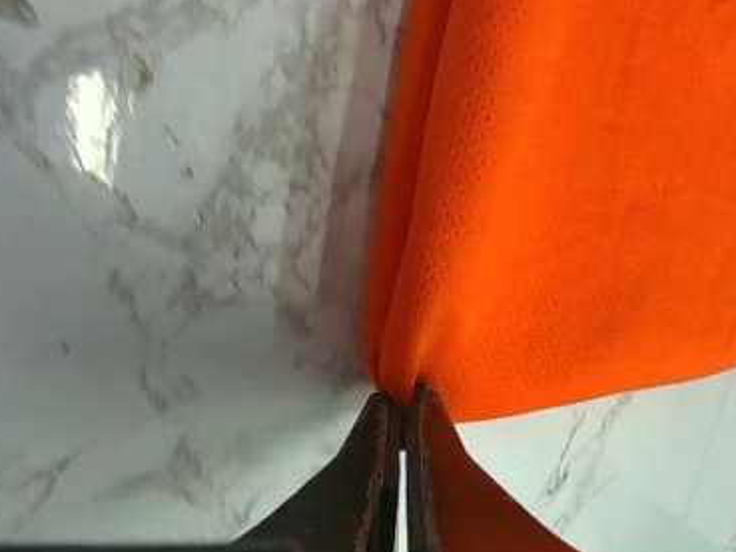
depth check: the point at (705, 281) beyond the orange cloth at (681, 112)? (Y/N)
Y

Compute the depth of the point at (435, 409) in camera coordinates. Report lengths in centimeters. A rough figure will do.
13

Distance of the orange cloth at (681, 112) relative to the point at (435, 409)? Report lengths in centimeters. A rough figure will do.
10

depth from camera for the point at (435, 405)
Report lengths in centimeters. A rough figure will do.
13

